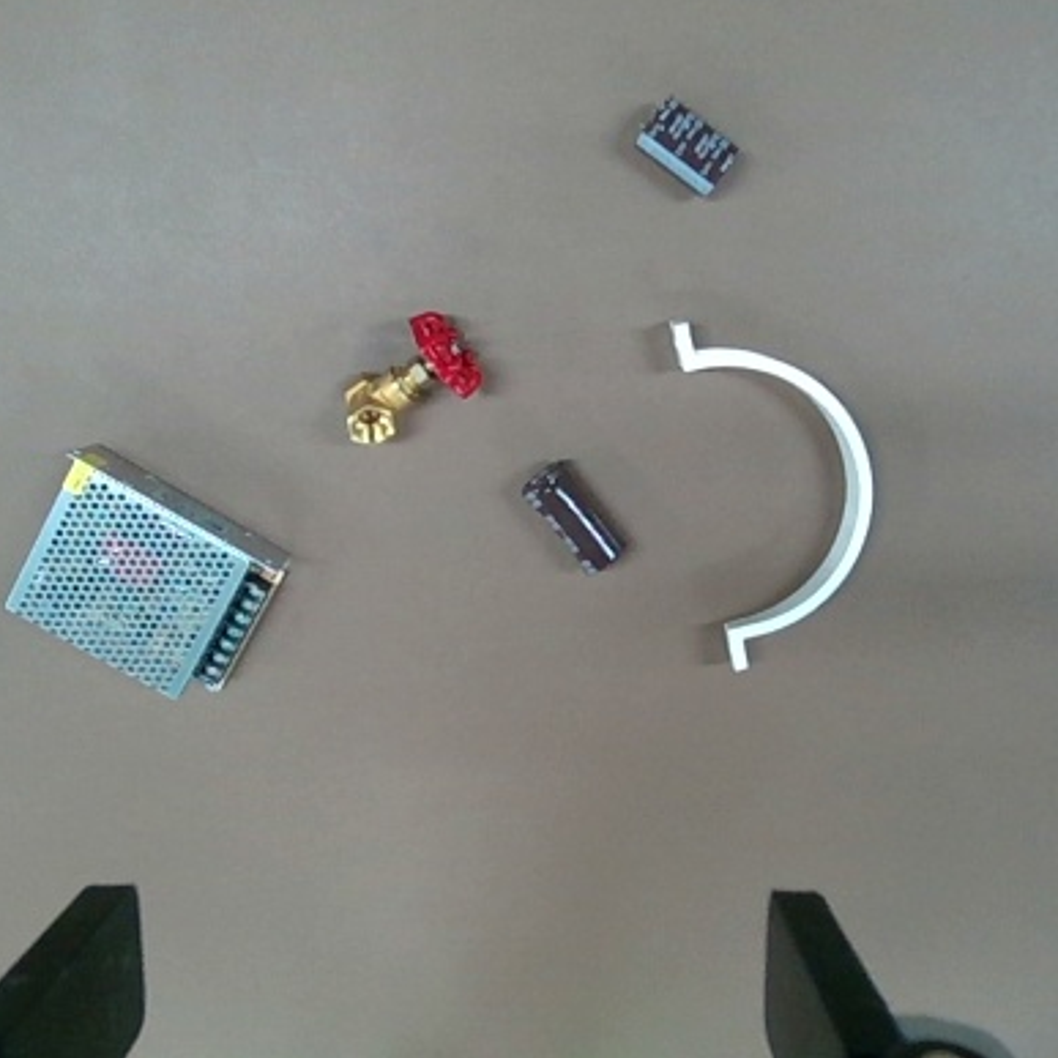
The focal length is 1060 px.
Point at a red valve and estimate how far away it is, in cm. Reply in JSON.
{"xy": [452, 364], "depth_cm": 54.6}
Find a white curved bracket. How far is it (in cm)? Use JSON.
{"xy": [695, 359], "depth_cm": 56.6}
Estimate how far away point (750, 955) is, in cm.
67.3
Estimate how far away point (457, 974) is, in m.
0.68
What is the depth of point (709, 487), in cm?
60.2
